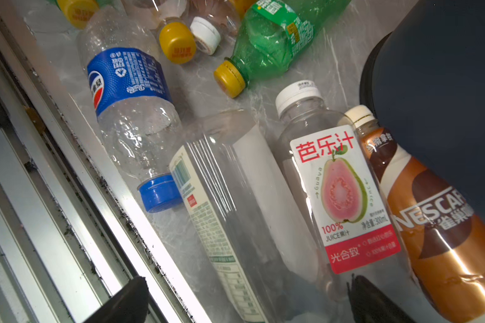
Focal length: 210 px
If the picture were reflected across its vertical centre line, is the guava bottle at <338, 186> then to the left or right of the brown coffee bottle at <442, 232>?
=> Right
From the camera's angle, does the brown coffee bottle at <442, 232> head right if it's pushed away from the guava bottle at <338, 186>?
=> Yes
